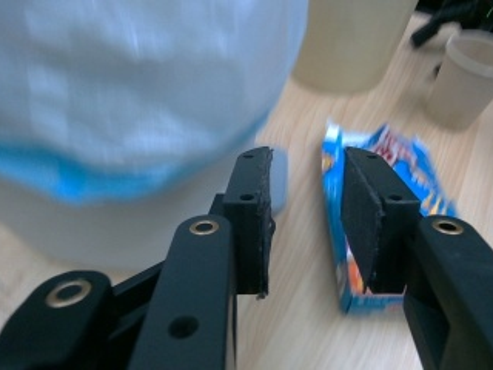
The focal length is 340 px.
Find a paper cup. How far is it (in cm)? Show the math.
Pixel: (478, 70)
Endpoints: (445, 56), (492, 98)
Span in pixels = sqrt((492 - 445)**2 + (98 - 56)**2) = 63 px
Real span ~ 6.4 cm
Depth = focal length * real span / span in pixels = 340 * 6.4 / 63 = 34.5 cm
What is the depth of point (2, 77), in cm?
9.6
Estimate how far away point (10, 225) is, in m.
0.21
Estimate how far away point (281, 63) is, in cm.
15.1
